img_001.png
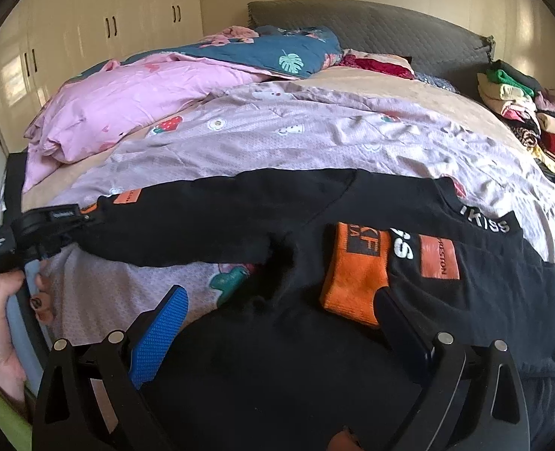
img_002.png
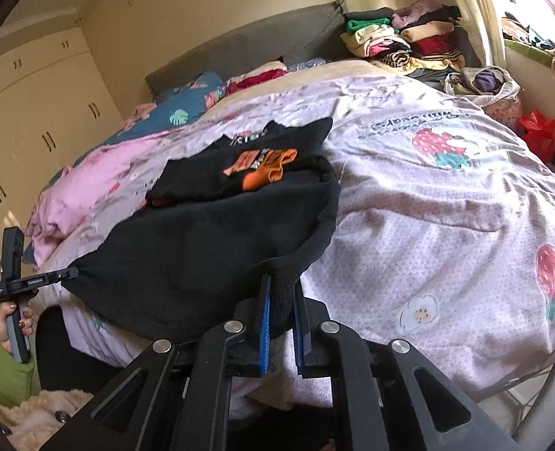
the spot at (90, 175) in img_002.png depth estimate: 732mm
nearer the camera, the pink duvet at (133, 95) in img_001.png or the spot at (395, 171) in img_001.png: the spot at (395, 171) in img_001.png
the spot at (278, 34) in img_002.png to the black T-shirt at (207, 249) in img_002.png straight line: 2179mm
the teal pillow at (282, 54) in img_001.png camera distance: 732mm
